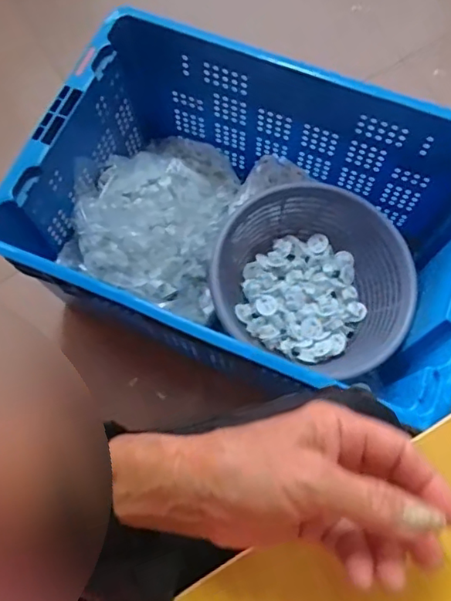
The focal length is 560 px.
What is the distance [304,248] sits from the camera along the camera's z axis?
35.73 inches

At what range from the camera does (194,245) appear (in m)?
0.844

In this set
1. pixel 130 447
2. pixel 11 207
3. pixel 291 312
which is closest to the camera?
pixel 130 447

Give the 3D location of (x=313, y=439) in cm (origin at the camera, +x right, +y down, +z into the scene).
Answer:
(4.5, 7.0, 28.6)

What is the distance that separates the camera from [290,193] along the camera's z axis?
2.773ft

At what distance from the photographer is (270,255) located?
889 mm

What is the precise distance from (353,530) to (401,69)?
1.046 meters

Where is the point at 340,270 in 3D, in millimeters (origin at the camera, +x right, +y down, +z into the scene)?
(184, -50, 892)

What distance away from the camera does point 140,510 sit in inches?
11.77

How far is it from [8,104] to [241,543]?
138.7 cm

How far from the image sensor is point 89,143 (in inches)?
31.35

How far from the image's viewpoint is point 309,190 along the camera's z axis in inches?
33.61

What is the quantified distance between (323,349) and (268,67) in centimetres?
41.2

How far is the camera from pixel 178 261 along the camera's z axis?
842 millimetres

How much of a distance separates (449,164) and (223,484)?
2.226 ft

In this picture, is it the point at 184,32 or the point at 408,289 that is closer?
the point at 184,32

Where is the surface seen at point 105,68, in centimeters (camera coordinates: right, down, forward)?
(-16.6, -32.2, 75.4)

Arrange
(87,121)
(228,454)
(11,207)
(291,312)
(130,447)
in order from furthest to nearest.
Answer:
(291,312) > (87,121) > (11,207) > (130,447) > (228,454)

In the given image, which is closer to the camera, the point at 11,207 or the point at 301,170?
the point at 11,207

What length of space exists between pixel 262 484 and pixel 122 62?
0.708m

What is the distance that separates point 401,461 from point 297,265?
613 mm

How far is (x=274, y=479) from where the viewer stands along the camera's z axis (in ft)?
0.873
